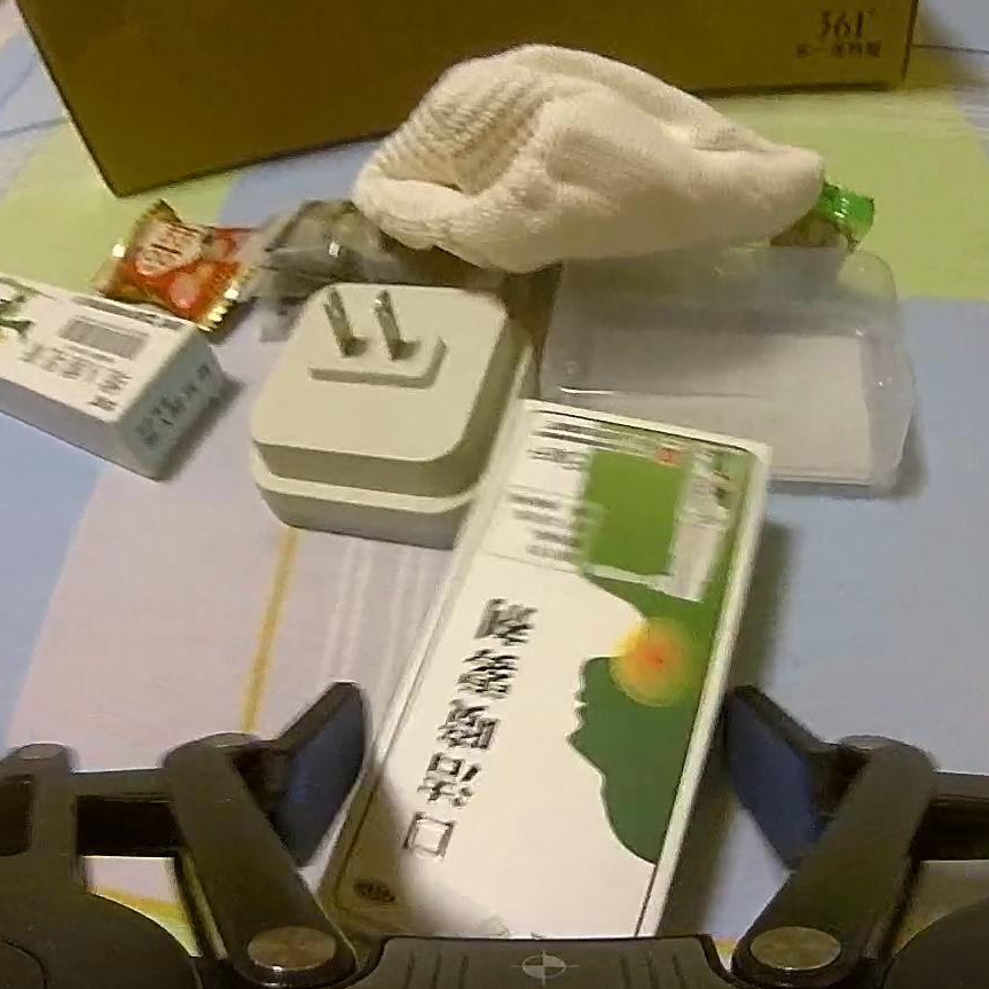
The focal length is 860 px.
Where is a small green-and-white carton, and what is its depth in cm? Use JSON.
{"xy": [528, 792], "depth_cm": 14.6}
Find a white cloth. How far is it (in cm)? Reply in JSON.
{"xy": [541, 155], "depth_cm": 17.6}
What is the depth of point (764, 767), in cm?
12.0
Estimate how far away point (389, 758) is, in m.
0.151
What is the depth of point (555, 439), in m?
0.186
